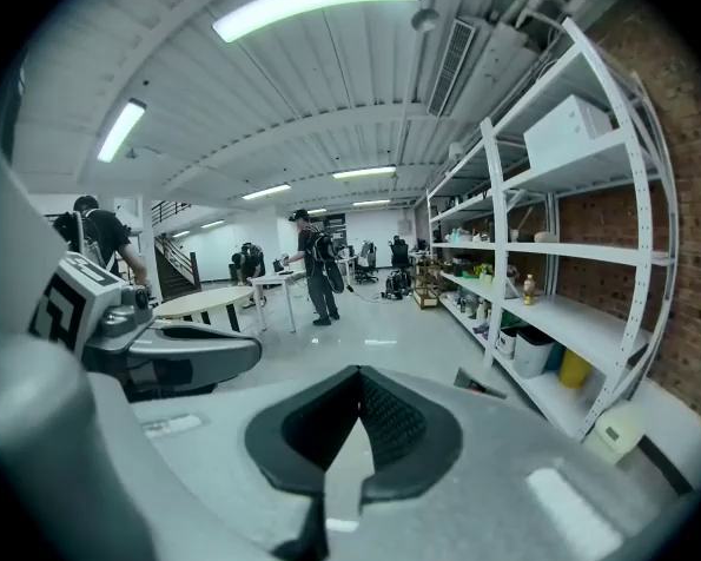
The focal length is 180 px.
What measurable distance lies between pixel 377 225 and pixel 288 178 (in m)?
2.851

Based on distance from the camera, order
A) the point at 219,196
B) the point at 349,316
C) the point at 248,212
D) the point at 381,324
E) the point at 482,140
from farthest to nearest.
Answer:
the point at 248,212 → the point at 219,196 → the point at 349,316 → the point at 381,324 → the point at 482,140

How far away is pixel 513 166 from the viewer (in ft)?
4.043

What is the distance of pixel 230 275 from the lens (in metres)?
5.250

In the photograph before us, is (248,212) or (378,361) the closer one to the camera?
(378,361)

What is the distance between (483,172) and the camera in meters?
1.560

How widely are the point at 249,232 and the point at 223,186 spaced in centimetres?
188.7

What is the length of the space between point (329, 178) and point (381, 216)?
78.74 inches

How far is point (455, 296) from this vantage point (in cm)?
228.0

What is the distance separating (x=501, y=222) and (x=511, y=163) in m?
1.015

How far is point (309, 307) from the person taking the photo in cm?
329.5

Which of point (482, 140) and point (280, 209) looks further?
point (280, 209)

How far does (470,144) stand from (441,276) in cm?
219.8

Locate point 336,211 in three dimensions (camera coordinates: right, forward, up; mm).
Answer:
(-445, 5227, 2107)

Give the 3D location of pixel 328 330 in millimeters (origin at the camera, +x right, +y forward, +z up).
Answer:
(-296, 2283, -656)

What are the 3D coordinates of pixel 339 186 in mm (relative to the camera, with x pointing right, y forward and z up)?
(-314, 4575, 2587)

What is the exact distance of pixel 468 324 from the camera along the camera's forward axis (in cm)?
162.5

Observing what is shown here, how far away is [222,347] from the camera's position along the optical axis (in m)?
0.117

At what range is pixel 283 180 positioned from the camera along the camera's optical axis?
378.7 cm

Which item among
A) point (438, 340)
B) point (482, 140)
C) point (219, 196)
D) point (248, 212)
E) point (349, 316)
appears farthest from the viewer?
point (248, 212)

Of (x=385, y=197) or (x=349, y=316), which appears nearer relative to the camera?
(x=349, y=316)

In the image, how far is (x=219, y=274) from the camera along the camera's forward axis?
5262 mm

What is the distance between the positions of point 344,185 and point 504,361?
4.939 m
